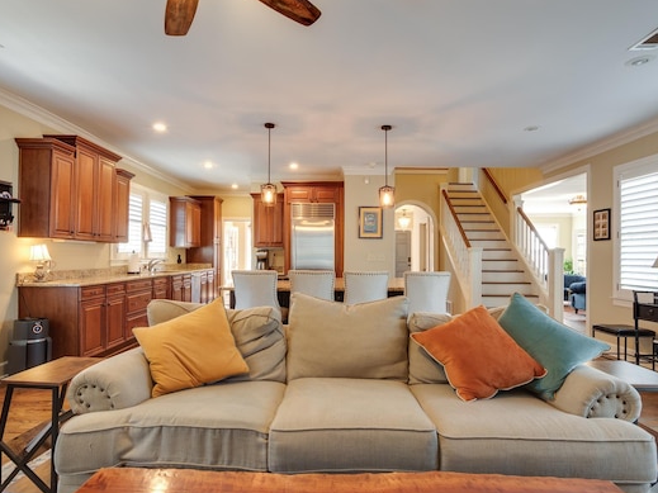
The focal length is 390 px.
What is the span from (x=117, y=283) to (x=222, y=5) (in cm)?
359

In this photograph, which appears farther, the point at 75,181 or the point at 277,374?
the point at 75,181

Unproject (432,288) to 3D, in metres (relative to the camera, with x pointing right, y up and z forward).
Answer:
(1.04, -0.42, 3.94)

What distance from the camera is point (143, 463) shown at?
66.4 inches

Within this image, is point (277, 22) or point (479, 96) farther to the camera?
point (479, 96)

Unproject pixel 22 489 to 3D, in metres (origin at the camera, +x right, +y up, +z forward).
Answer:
(-1.47, -1.17, 1.87)

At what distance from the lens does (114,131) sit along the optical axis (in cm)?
480

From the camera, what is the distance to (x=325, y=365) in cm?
235

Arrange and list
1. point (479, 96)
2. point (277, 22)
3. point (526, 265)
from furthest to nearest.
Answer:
point (526, 265), point (479, 96), point (277, 22)

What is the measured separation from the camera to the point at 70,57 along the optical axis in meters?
2.95

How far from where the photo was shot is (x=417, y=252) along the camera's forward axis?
9778 millimetres

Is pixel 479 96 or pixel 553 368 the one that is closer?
pixel 553 368

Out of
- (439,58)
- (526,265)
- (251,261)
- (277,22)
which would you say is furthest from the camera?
(251,261)

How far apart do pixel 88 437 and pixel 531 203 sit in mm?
11148

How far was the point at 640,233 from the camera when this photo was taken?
4552 mm

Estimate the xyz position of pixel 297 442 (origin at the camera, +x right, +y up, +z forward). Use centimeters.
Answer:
(-13, -82, 165)

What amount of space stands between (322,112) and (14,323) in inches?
143

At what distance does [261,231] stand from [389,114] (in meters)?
4.18

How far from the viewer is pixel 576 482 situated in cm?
133

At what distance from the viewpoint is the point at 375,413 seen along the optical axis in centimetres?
177

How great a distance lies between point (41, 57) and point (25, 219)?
1767 millimetres

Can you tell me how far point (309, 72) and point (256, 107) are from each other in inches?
38.1

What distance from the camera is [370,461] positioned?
1660 mm
